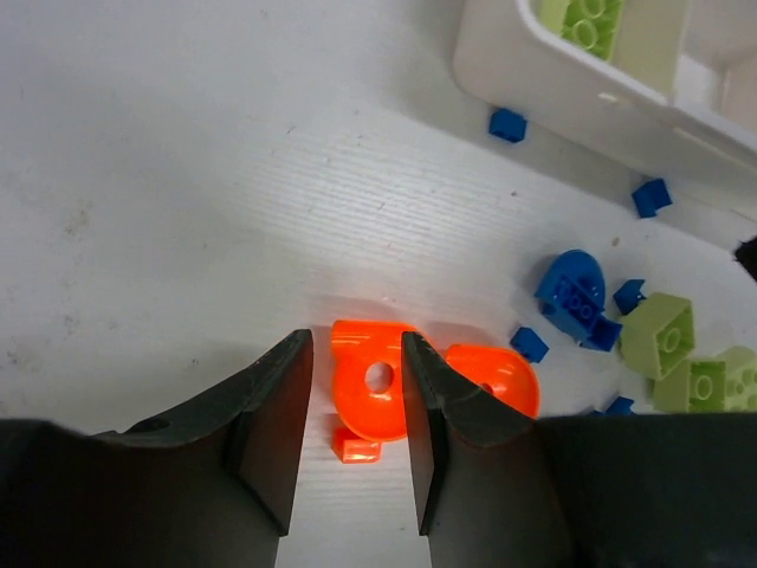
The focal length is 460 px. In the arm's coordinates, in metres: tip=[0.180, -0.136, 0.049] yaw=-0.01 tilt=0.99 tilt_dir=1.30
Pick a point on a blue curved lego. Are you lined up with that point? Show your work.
Blue curved lego: pixel (571, 289)
Going straight down, the gripper lands at: (337, 336)
Gap right in the image ≈ 0.114 m
Gap up in the image ≈ 0.019 m
Image right, in the arm's axes = (cos(yaw), sin(yaw)) = (cos(-0.01), sin(-0.01)) = (1.000, -0.010)
Image up, in the arm's axes = (-sin(yaw), cos(yaw)) = (0.010, 1.000)
Move = gap right · image right + gap up · image up = 0.114 · (1.000, -0.010) + 0.019 · (0.010, 1.000) = (0.114, 0.018) m
Target = tip + move = (0.180, -0.136) + (0.114, 0.018) = (0.294, -0.118) m
Distance to move = √(0.114² + 0.018²) = 0.115 m
Lined up (within 0.02 m)? 0.115 ≥ 0.02, so no
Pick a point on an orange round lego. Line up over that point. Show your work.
Orange round lego: pixel (498, 369)
Going straight down, the gripper lands at: (337, 336)
Gap right in the image ≈ 0.073 m
Gap up in the image ≈ -0.016 m
Image right, in the arm's axes = (cos(yaw), sin(yaw)) = (cos(-0.01), sin(-0.01)) = (1.000, -0.010)
Image up, in the arm's axes = (-sin(yaw), cos(yaw)) = (0.010, 1.000)
Move = gap right · image right + gap up · image up = 0.073 · (1.000, -0.010) + (-0.016) · (0.010, 1.000) = (0.073, -0.017) m
Target = tip + move = (0.180, -0.136) + (0.073, -0.017) = (0.253, -0.153) m
Distance to move = √(0.073² + (-0.017)²) = 0.075 m
Lined up to begin with (within 0.02 m)? 0.075 ≥ 0.02, so no
